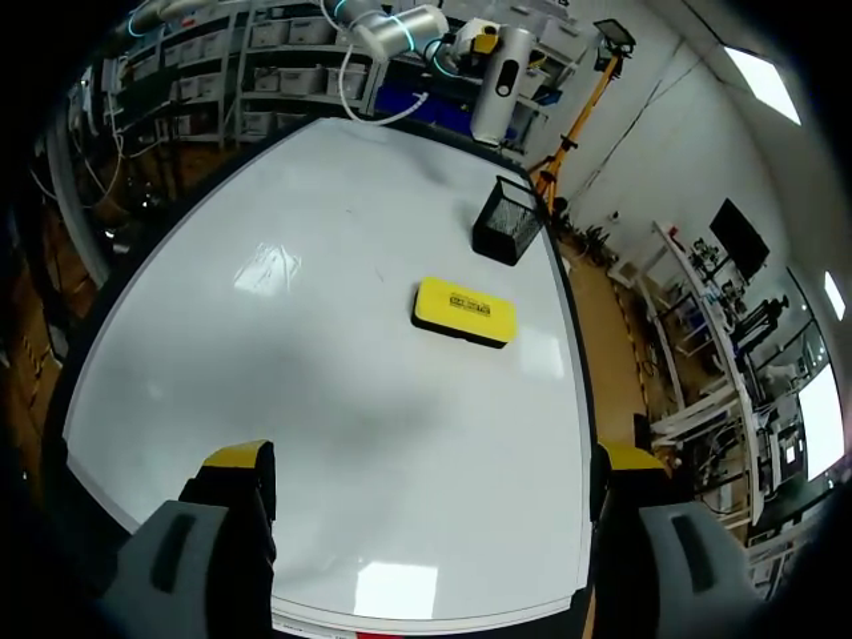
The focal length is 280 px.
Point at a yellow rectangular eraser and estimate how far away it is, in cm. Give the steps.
Position in the image: (450, 309)
Opposite edges: (415, 299), (515, 328)
Apparent size = sqrt((515 - 415)^2 + (328 - 299)^2) = 104 px
True size ≈ 11.2 cm
Depth = focal length * true size / apparent size = 280 * 11.2 / 104 = 30.2 cm
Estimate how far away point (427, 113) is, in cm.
146.3
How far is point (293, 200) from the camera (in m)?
0.338
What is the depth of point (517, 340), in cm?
32.0
